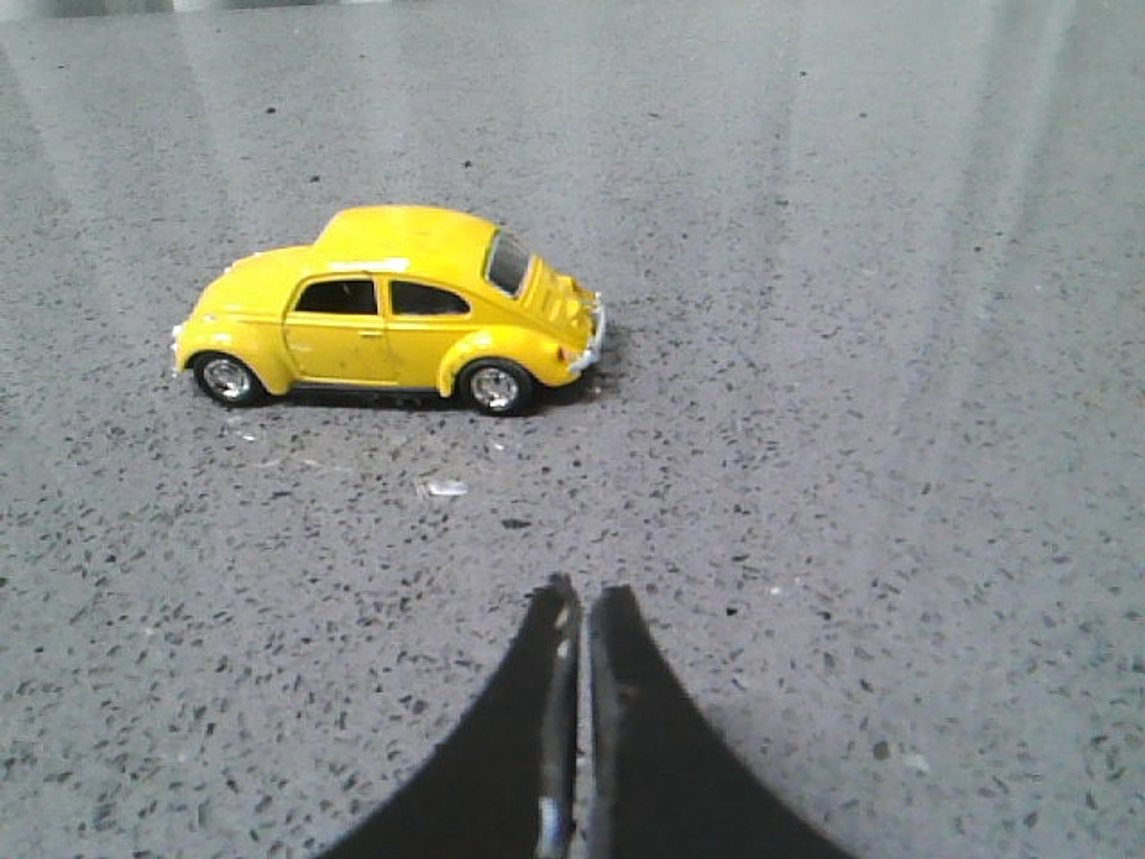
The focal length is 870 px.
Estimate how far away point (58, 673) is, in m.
0.164
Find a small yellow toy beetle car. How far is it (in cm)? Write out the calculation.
Position in the image: (407, 296)
Edges: (198, 301), (604, 315)
Apparent size = sqrt((604 - 198)^2 + (315 - 301)^2) = 406 px
Actual size ≈ 10.5 cm
Depth = focal length * actual size / apparent size = 870 * 10.5 / 406 = 22.5 cm
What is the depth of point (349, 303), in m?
0.213
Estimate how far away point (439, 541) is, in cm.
18.8
